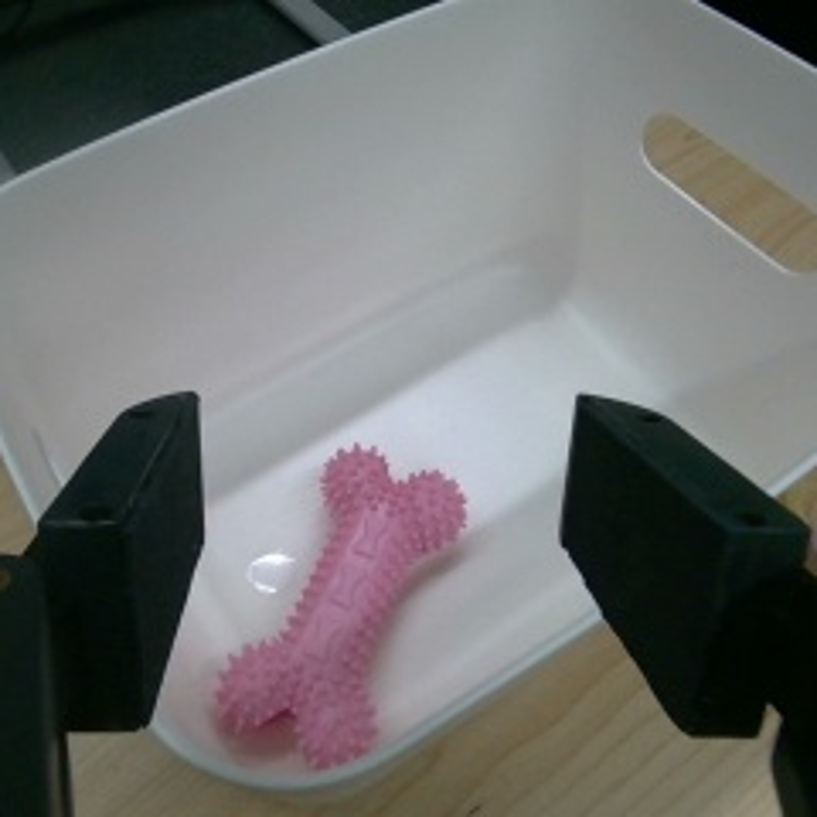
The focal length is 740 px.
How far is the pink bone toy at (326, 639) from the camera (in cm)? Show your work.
Actual size ~ 10.3 cm
Endpoints: (282, 744), (395, 477)
Size in the image = sqrt((395 - 282)**2 + (744 - 477)**2) = 290 px
Depth = focal length * actual size / size in the image = 740 * 10.3 / 290 = 26.3 cm
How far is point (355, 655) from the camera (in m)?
0.254
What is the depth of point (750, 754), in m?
0.262
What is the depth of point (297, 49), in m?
1.566
